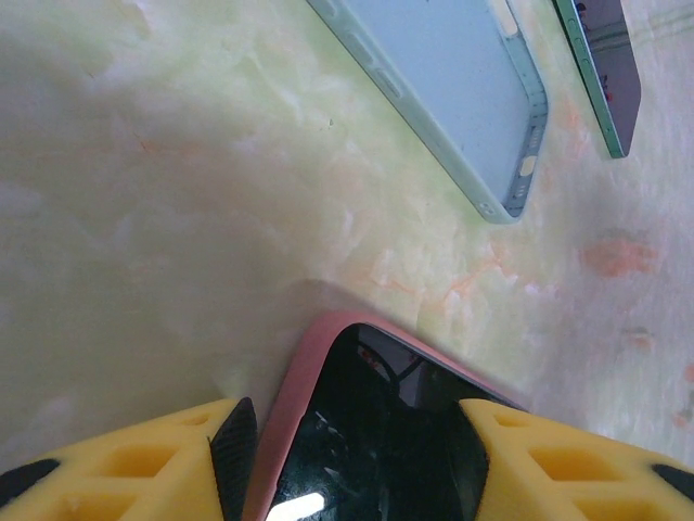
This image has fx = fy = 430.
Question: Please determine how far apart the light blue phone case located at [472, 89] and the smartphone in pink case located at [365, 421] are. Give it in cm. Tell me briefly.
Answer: approx 13 cm

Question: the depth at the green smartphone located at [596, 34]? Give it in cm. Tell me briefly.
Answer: Around 24 cm.

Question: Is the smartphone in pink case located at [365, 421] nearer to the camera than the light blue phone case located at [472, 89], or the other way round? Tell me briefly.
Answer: Going with the smartphone in pink case.

